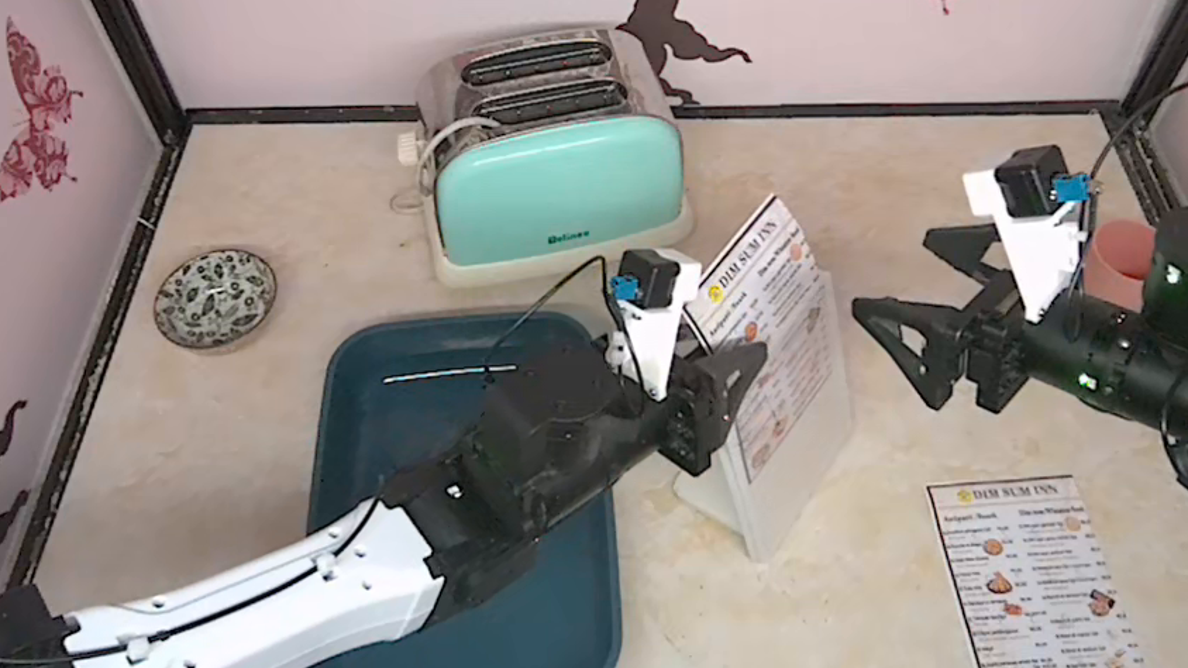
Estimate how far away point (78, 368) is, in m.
1.07
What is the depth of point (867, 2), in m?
1.18
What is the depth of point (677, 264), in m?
0.64
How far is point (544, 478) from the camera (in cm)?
59.3
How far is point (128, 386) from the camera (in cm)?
100.5
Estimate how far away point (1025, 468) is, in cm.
94.6
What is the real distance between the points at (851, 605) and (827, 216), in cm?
42.4
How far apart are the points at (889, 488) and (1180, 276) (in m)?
0.49
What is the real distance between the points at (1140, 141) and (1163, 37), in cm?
14.2
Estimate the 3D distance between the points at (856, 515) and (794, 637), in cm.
12.7
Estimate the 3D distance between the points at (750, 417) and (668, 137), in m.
0.31
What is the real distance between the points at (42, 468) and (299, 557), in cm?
63.0
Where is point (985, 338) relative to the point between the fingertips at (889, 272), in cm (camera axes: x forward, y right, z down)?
-9.7, 2.7, 3.0
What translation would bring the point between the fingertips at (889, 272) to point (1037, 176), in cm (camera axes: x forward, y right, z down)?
-12.3, 4.5, -5.8
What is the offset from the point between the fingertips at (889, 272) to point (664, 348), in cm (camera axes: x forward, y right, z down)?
-1.2, -14.6, 4.8
